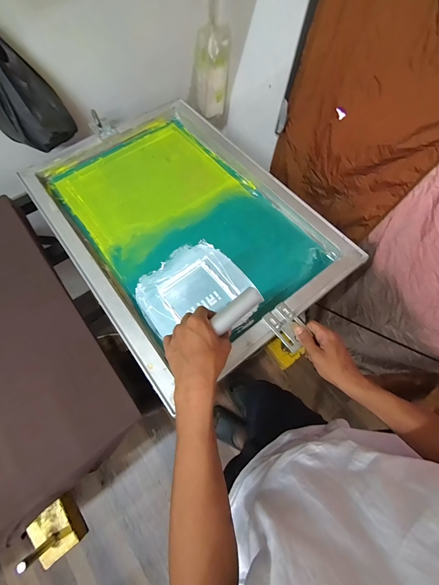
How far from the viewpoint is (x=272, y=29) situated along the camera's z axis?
2.183 feet

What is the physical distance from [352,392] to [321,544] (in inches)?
8.04

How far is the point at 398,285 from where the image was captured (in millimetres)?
692

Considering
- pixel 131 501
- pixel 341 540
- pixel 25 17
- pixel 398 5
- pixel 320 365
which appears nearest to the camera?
pixel 341 540

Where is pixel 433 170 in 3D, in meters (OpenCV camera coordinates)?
(0.420, -0.240, 0.528)

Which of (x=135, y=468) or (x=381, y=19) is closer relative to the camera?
(x=381, y=19)

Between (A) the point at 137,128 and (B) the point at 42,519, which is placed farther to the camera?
(A) the point at 137,128

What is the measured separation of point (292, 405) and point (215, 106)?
3.264ft

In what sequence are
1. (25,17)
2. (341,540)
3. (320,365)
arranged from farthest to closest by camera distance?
(25,17) → (320,365) → (341,540)

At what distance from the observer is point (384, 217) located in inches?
25.90

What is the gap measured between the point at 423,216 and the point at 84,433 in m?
0.77

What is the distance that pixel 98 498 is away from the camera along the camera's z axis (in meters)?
1.10

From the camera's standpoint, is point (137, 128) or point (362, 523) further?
point (137, 128)

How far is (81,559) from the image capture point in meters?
1.02

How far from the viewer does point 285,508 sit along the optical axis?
0.30 meters

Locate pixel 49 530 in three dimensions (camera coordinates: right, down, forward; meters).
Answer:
(-0.263, 0.369, 0.416)

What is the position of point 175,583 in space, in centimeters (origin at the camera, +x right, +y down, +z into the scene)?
(-4.4, 29.3, 27.1)

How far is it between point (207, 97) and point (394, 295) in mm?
848

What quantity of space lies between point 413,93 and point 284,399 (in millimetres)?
730

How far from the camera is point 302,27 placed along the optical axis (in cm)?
61.1

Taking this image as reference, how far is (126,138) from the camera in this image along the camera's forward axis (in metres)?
0.71

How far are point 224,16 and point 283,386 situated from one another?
4.480ft

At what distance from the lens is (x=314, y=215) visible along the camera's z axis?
0.58 metres
